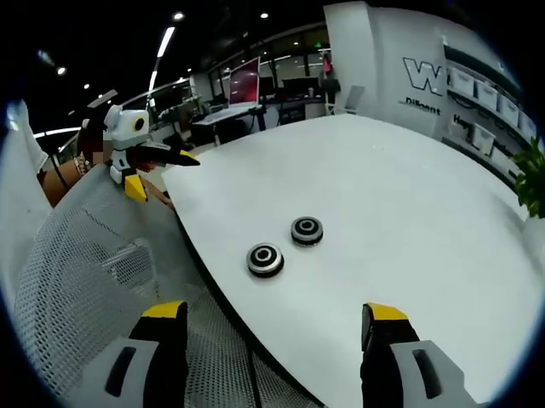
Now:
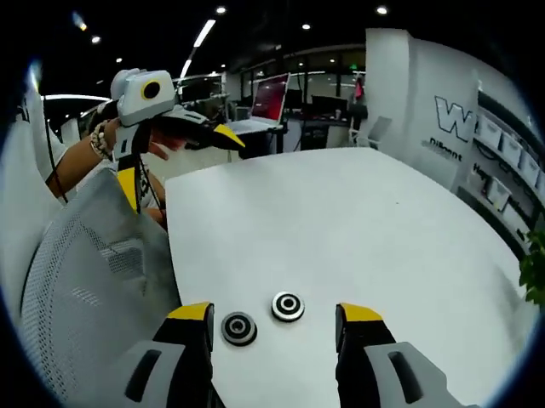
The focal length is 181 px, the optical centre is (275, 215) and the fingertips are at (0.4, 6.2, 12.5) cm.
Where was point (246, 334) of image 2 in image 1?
[273, 261]
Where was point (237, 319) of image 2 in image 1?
[262, 248]
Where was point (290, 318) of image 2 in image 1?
[311, 239]
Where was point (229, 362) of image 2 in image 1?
[257, 301]
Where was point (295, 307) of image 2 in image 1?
[314, 227]
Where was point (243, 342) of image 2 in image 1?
[269, 272]
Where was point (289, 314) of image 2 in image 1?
[310, 234]
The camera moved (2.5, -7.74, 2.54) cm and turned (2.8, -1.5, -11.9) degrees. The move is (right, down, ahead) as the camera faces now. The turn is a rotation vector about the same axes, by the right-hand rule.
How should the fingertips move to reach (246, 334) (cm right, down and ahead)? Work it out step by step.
Same point in image 1: (273, 261)
Lens distortion: too large to triangulate
Depth by eye ≈ 17.7 cm
Right of the camera ≈ -3.3 cm
Down from the camera ≈ 14.1 cm
Offset = (right, down, depth) - fingertips = (-3.3, 14.1, 17.7) - (0.4, 6.2, 12.5) = (-3.7, 7.9, 5.2) cm
Would closing now pinch that exact spot? no
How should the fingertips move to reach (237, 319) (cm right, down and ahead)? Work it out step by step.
Same point in image 1: (262, 248)
Lens distortion: too large to triangulate
Depth by eye ≈ 19.2 cm
Right of the camera ≈ -4.7 cm
Down from the camera ≈ 12.8 cm
Offset = (right, down, depth) - fingertips = (-4.7, 12.8, 19.2) - (0.4, 6.2, 12.5) = (-5.1, 6.6, 6.7) cm
Would closing now pinch that exact spot? no
